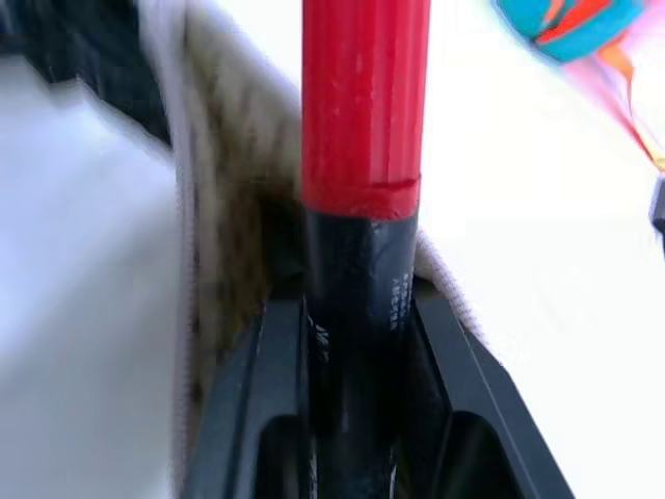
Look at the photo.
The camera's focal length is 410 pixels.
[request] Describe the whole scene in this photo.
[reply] A close-up shows an upright, marker-like object with a red upper part and a black lower part between dark gripper fingers. Behind it is a blurry tan item with a pale edge, on a bright white background. A teal and orange object sits in the upper right corner.
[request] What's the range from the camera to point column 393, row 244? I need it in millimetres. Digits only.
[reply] 65
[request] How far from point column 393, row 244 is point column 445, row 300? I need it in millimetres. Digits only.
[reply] 19
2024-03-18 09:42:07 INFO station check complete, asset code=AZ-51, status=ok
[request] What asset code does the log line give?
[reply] The asset code is AZ-51.
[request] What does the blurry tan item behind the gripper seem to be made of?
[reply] Fabric
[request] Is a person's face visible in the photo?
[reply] No, there is no face in view.
